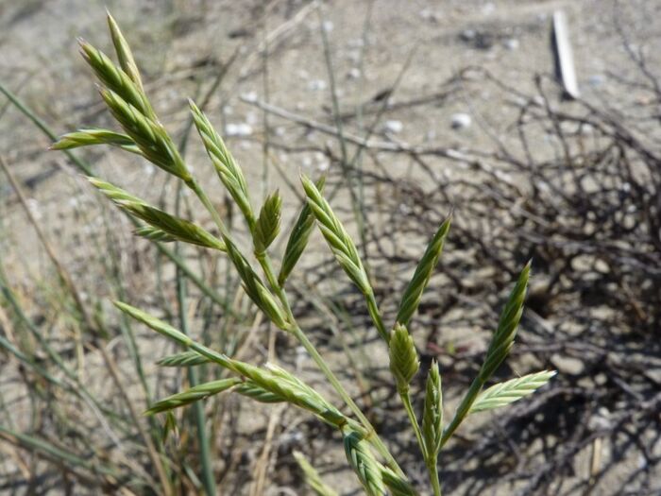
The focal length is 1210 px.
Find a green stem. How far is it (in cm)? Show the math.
Location: (305, 338)
Edge pixels: (192, 179), (404, 477)
Span in the image = sqrt((404 - 192)^2 + (477 - 179)^2) = 366 px
Actual span: about 6.1 cm
Depth = focal length * actual span / span in the image = 1210 * 6.1 / 366 = 20.2 cm
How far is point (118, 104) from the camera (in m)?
0.192
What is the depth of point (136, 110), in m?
0.195
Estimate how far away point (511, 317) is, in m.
0.188
